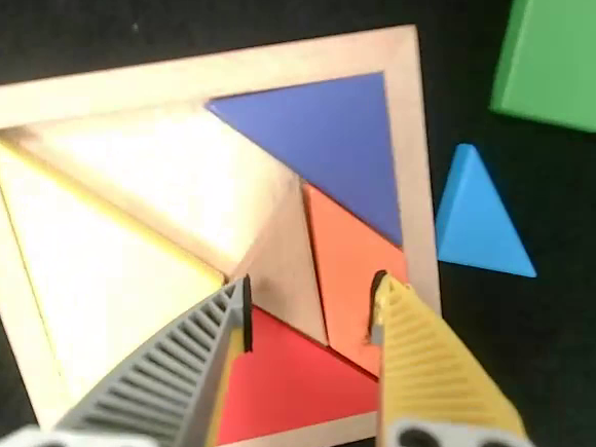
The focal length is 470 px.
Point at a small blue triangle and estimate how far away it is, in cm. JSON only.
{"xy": [472, 218], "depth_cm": 14.0}
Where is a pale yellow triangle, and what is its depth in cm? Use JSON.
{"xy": [92, 280], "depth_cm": 13.1}
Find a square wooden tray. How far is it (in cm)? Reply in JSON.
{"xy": [415, 166], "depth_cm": 13.6}
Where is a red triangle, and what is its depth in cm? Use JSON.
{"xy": [287, 383], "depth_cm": 14.4}
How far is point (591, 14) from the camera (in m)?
0.125
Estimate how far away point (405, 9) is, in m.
0.130
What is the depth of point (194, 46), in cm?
12.6
